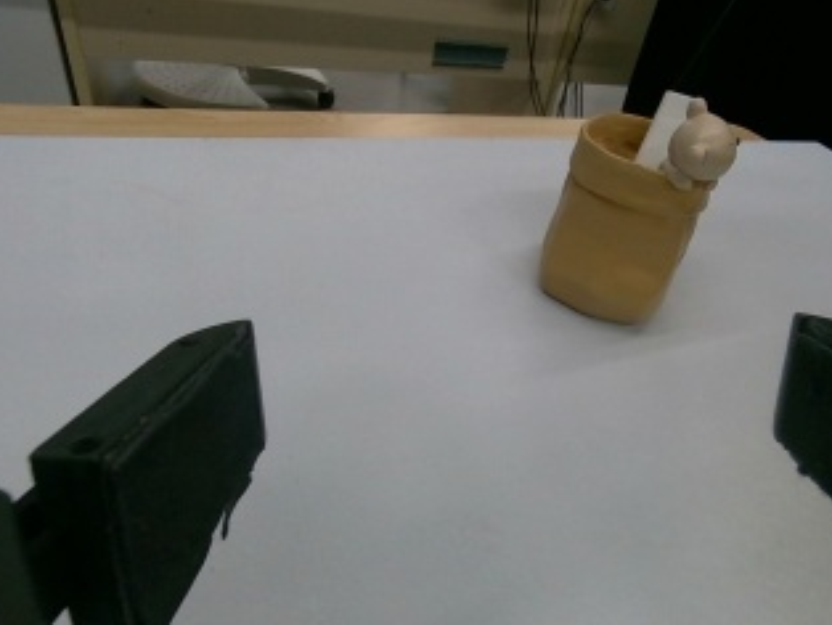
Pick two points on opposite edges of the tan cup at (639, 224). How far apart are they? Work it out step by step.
Physical size: about 6.1 cm
Edges: (562, 196), (688, 243)
Size in pixels = sqrt((688 - 562)^2 + (243 - 196)^2) = 134 px
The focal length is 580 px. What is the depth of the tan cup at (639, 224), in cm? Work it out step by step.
Depth = focal length * physical size / size in pixels = 580 * 6.1 / 134 = 26.4 cm
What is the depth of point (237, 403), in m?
0.08
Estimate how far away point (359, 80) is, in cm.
221.4
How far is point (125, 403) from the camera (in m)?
0.07
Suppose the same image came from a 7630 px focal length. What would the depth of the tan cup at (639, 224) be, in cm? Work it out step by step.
Depth = focal length * physical size / size in pixels = 7630 * 6.1 / 134 = 347.3 cm
